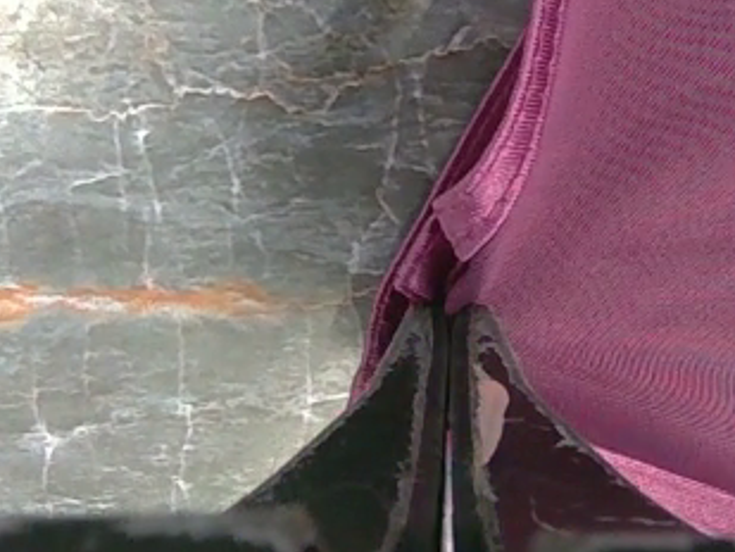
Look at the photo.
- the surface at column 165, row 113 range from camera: 137mm
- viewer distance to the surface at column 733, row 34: 135mm
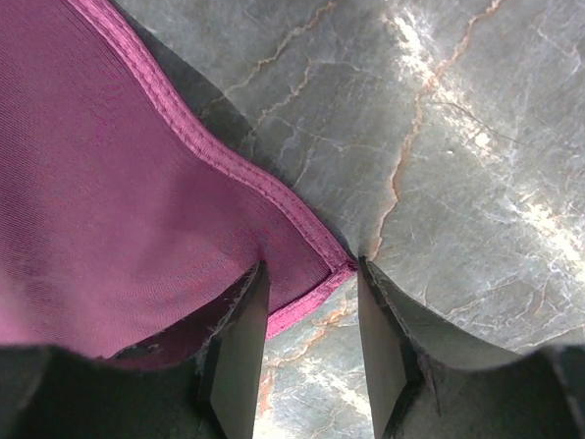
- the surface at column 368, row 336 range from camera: 114mm
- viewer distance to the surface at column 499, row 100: 118mm
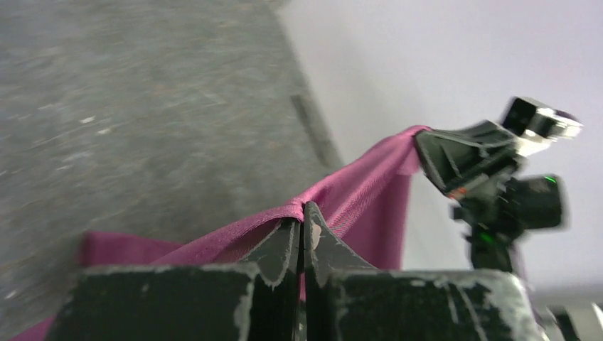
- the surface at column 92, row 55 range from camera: 464mm
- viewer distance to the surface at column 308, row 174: 759mm
